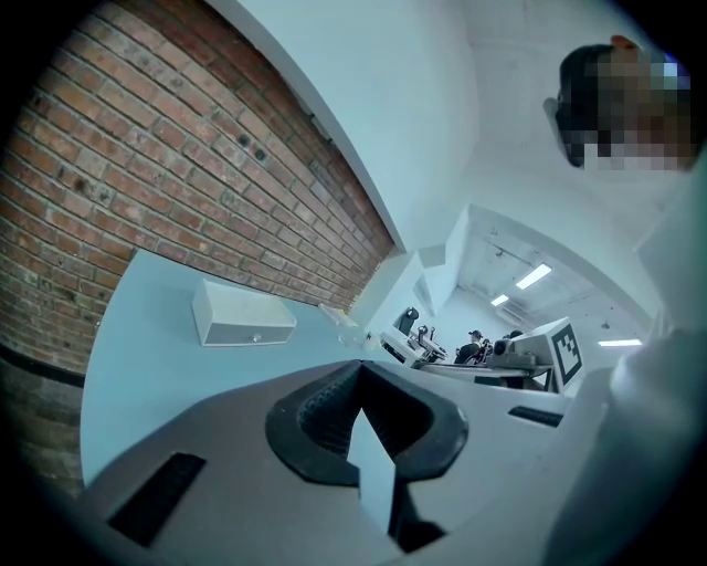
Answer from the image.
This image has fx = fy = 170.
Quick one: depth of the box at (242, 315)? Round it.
The box at (242, 315) sits about 0.32 metres away.
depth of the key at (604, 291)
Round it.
No key in view, so I can't say.
